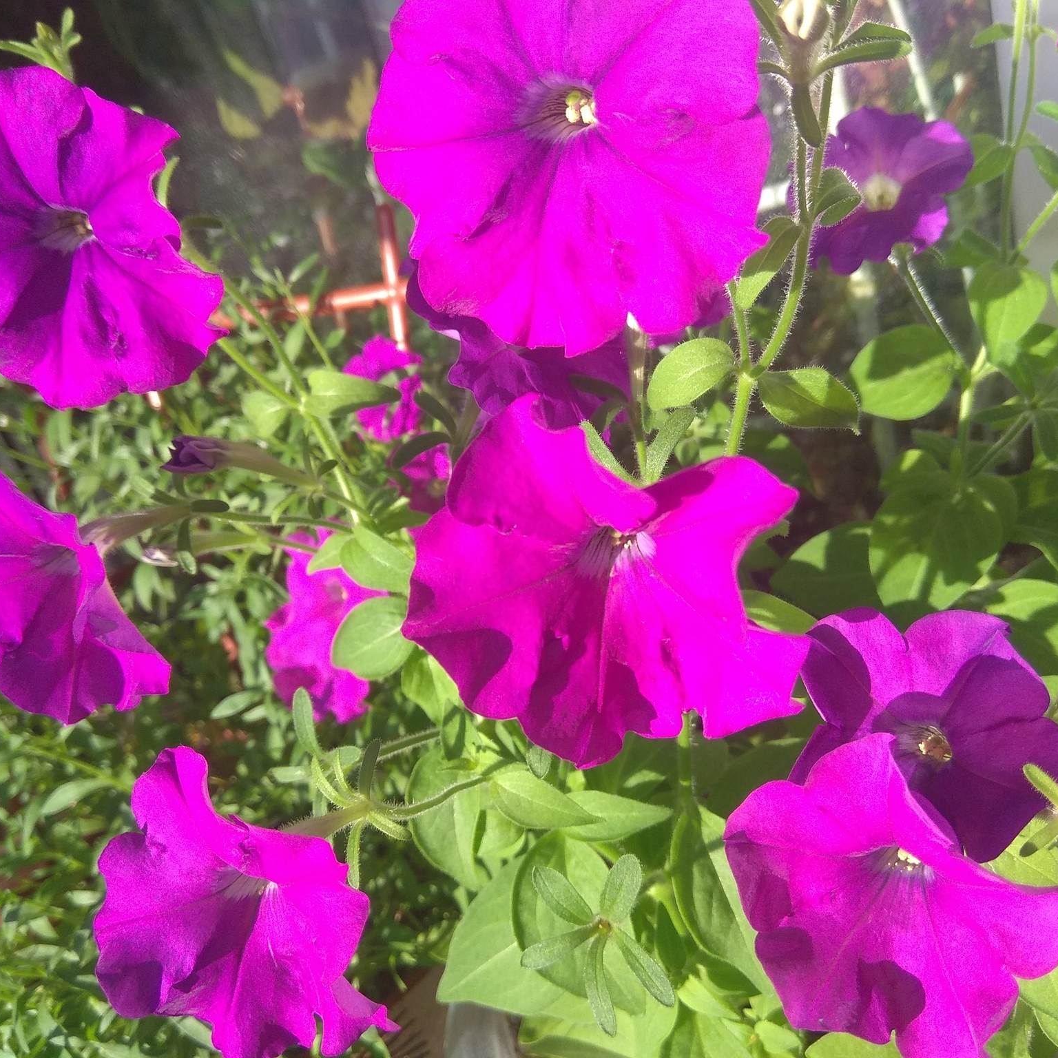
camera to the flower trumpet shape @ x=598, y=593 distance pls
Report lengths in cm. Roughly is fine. 21 cm
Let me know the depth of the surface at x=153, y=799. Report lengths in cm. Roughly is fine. 24 cm
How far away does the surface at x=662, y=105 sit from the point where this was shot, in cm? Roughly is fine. 19 cm
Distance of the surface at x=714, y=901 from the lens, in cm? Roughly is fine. 27 cm
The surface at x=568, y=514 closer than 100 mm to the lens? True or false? False
